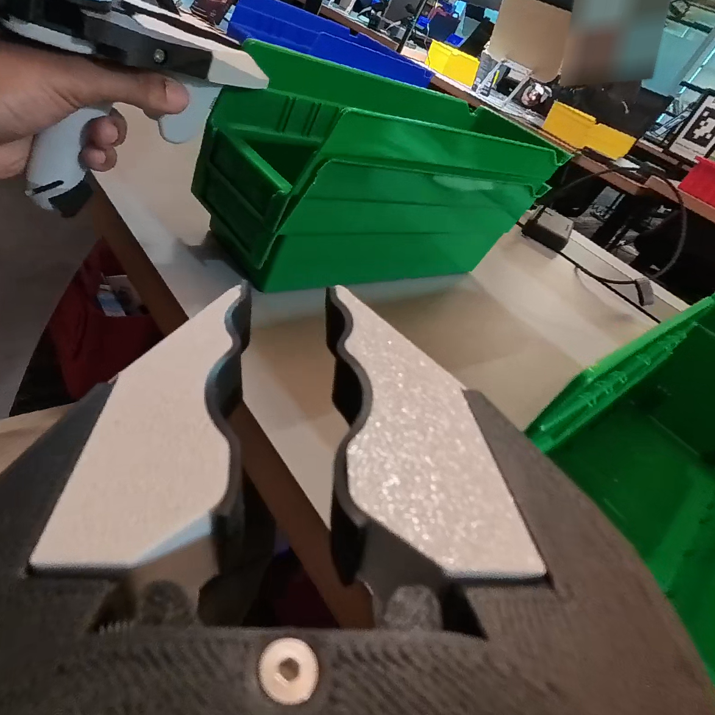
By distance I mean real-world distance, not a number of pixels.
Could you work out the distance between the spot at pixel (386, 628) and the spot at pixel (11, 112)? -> 267 mm.
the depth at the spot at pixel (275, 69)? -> 303 mm.
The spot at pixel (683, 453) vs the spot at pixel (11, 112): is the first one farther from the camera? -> Yes.
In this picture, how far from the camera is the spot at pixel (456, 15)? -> 3992 mm.
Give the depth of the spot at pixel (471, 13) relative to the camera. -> 4050 mm.
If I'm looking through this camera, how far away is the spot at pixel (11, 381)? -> 726 mm.
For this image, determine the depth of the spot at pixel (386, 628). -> 60 mm.
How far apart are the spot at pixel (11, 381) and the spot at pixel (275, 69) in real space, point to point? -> 700 mm.
